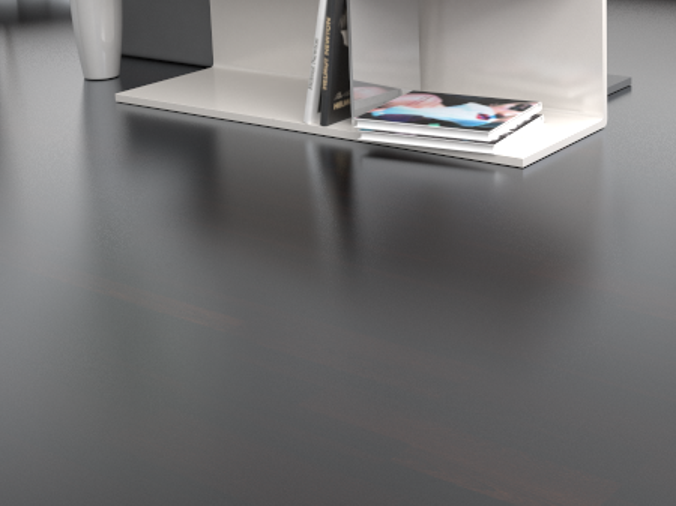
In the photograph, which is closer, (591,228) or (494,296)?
(494,296)

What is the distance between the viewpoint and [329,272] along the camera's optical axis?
1.78 metres

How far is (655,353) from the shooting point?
1.48 m

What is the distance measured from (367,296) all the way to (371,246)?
0.18 meters

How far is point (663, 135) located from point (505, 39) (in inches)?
14.0

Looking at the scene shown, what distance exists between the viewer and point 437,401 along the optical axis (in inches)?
55.7

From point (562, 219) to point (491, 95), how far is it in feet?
2.08

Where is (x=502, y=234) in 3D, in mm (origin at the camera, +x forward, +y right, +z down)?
(1872, 230, -24)

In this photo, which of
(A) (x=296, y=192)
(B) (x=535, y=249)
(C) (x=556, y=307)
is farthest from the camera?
(A) (x=296, y=192)

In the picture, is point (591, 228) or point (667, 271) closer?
point (667, 271)

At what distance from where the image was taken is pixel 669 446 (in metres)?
1.29

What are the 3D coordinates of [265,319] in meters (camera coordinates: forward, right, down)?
(1.65, -0.09, 0.08)

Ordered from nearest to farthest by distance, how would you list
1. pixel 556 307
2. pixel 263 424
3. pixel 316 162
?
pixel 263 424 < pixel 556 307 < pixel 316 162

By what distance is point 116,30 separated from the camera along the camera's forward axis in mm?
2917

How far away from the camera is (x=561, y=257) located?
178 centimetres

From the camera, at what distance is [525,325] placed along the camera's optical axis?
1580 mm

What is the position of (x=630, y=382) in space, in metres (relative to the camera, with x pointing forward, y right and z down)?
(1.42, 0.31, 0.14)

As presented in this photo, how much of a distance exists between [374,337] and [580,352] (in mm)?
240

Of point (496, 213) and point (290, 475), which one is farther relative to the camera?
point (496, 213)

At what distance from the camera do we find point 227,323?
5.39ft

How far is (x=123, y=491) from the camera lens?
1295mm

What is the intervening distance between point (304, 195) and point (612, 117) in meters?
0.67

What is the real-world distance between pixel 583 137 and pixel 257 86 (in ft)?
2.47
